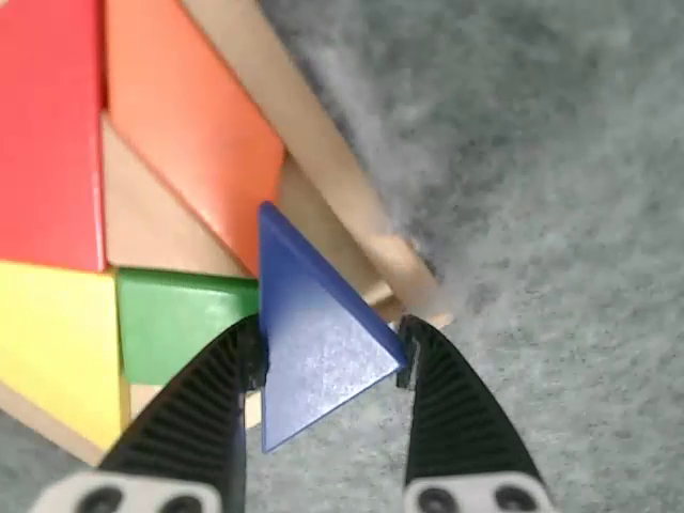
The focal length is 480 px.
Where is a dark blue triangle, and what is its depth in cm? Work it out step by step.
Location: (331, 346)
Edges: (261, 327), (386, 324)
Size in pixels = √((386 - 261)² + (327 - 324)²) = 125 px
Actual size ≈ 2.8 cm
Depth = focal length · actual size / size in pixels = 480 · 2.8 / 125 = 10.8 cm
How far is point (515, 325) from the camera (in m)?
0.145
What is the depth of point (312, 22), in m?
0.100
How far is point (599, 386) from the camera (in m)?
0.160
